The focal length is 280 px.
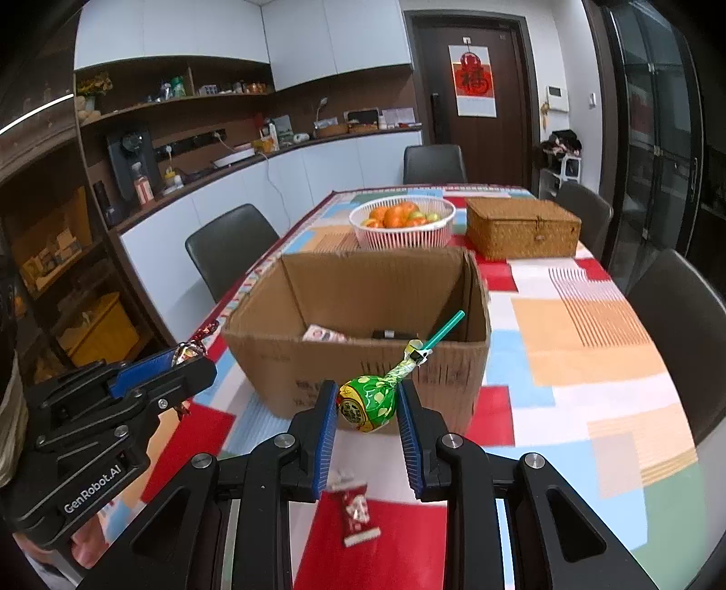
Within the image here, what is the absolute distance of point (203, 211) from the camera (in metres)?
1.04

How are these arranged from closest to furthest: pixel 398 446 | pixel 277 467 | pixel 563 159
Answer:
pixel 277 467 → pixel 398 446 → pixel 563 159

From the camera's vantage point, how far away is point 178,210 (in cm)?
90.2

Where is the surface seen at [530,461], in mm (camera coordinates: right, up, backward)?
(48, -44, -64)

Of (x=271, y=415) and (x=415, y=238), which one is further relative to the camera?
(x=415, y=238)

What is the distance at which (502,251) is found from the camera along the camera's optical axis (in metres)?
0.53

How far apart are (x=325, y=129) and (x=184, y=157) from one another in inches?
42.01

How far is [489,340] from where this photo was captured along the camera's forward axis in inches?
7.18

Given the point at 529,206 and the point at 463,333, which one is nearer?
the point at 463,333

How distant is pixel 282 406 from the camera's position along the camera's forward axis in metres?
0.30

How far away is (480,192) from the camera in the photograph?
971mm

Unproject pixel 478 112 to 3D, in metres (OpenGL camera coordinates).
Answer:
(0.921, 1.669, -1.758)

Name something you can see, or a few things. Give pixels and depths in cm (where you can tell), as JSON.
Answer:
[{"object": "teal stick", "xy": [446, 329]}, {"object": "white-wrapped snack", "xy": [322, 335]}, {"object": "small red-and-white wrapped sweet", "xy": [355, 515], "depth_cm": 20.7}, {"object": "green-wrapped lollipop", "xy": [368, 403], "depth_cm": 11.1}]

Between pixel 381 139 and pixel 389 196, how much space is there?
101.1 centimetres

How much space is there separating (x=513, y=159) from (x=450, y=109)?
704mm

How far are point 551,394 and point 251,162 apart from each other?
164.6 cm

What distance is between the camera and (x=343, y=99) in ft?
5.75

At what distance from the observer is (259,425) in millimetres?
322
